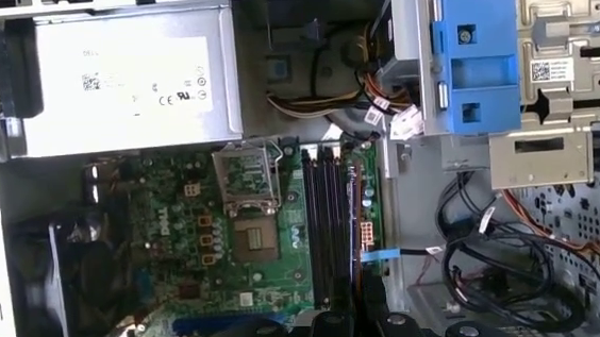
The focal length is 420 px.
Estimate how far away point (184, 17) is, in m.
0.24
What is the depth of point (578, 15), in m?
0.24
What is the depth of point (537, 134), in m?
0.24
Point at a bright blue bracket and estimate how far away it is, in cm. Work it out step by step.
Pixel: (475, 32)
Edges: (442, 60), (517, 56)
Size in the image = √((517 − 442)² + (60 − 56)²) = 75 px
Actual size ≈ 4.2 cm
Distance = focal length × actual size ÷ size in the image = 420 × 4.2 ÷ 75 = 23.5 cm
